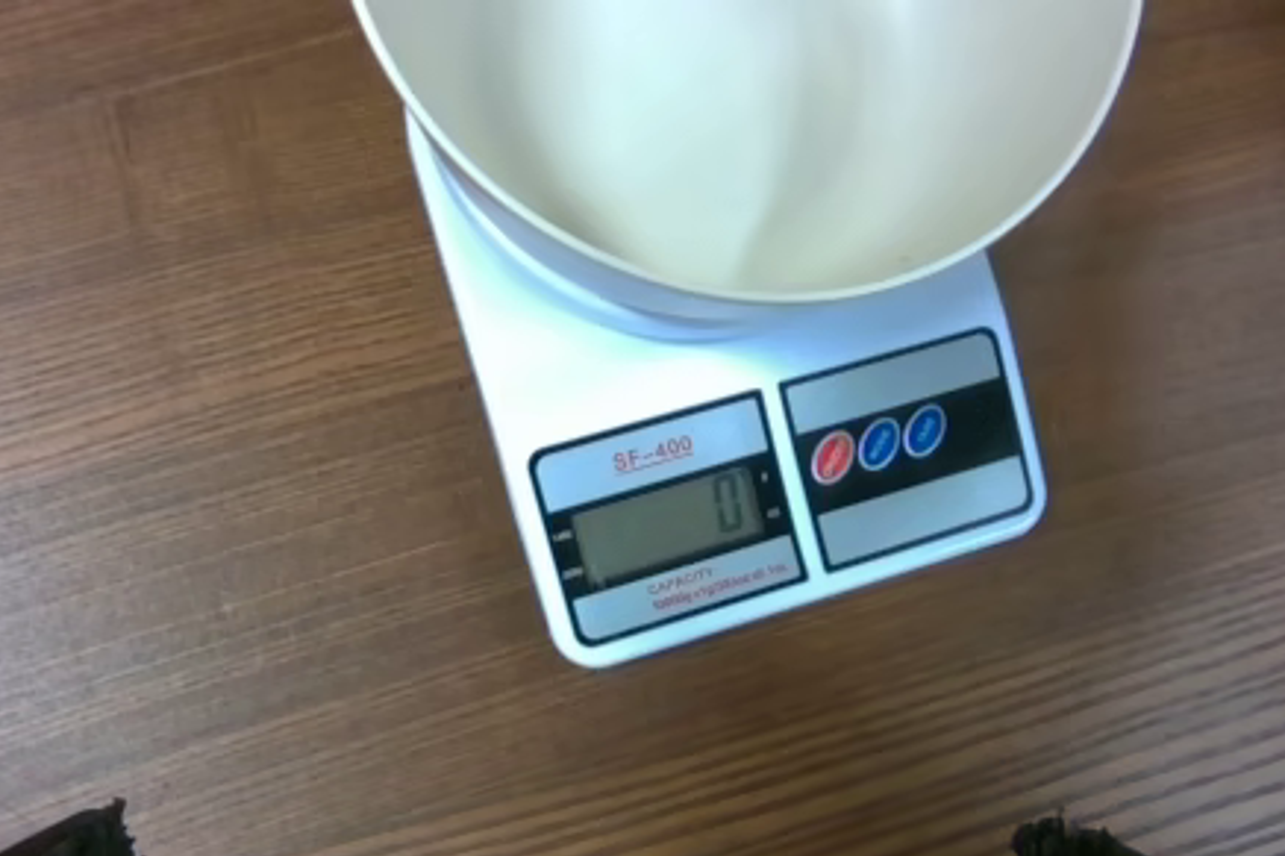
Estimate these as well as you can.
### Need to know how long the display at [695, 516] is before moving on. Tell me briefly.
The maximum extent of the display at [695, 516] is roughly 0.050 metres.

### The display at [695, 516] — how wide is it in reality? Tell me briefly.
A grasp on the display at [695, 516] requires a jaw opening of about 0.020 metres.

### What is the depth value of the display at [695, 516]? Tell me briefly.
The display at [695, 516] is at a depth of 0.264 metres.

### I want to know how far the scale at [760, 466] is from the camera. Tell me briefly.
The range from the camera to the scale at [760, 466] is 0.266 metres.

